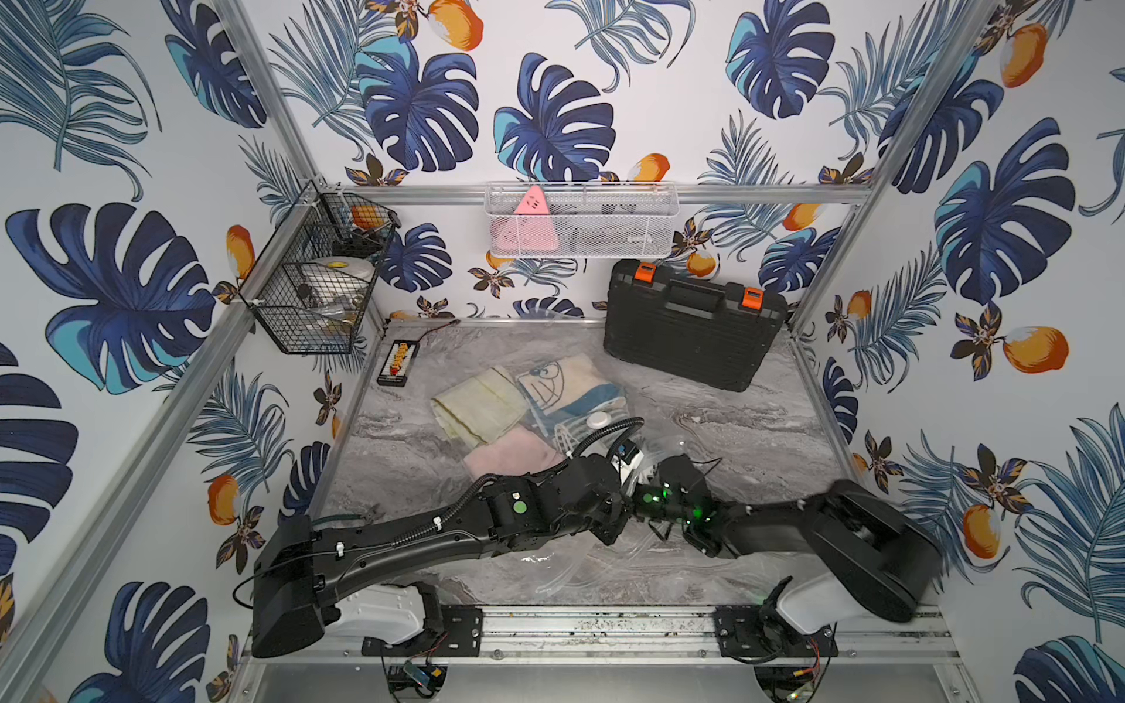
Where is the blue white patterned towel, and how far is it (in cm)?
(572, 399), 103.5 cm
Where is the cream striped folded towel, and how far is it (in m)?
(487, 403), 1.029 m
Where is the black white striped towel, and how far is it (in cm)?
(568, 435), 95.3 cm
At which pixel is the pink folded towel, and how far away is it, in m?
(506, 456), 0.921 m
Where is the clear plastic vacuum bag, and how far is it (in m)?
(535, 414), 1.019 m
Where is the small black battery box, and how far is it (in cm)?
(395, 371), 110.7 cm
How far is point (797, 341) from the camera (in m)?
1.260
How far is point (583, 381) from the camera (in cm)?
106.4
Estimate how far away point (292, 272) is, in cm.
81.5
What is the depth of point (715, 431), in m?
1.020
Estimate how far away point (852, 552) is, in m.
0.460
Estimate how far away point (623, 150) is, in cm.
89.5
